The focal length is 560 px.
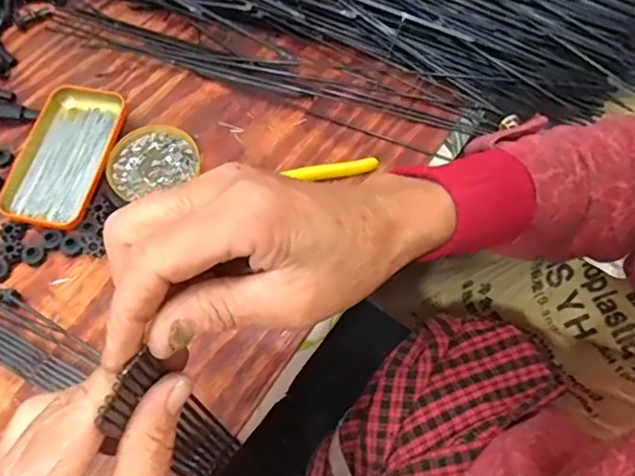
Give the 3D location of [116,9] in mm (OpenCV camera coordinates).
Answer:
(-223, -253, 610)

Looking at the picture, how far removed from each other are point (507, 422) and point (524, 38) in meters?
0.374

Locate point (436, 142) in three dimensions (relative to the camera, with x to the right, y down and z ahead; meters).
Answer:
(0.113, -0.091, 0.535)

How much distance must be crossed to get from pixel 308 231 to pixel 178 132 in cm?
34.9

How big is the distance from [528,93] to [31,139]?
484mm

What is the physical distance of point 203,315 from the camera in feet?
0.726

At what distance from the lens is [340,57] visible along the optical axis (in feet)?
1.882

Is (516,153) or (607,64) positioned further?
(607,64)

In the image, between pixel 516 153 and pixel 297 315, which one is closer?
pixel 297 315

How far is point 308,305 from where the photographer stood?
0.225 metres

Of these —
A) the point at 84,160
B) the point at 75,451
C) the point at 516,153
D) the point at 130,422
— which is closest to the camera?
the point at 75,451

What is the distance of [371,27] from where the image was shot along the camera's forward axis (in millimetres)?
562

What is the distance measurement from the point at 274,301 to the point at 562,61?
462 millimetres

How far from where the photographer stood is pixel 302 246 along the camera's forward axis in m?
0.221

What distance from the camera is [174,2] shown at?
0.587m

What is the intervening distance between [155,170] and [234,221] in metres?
0.340

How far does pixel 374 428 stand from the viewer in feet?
1.845

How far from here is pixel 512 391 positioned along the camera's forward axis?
57.8 centimetres

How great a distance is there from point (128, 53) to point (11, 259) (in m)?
0.247

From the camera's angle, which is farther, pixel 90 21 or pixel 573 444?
pixel 90 21

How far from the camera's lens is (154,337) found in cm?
21.5

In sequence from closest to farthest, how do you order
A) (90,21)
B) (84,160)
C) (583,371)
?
(84,160), (90,21), (583,371)

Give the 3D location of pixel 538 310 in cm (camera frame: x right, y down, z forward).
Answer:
(30.8, 10.1, 79.0)
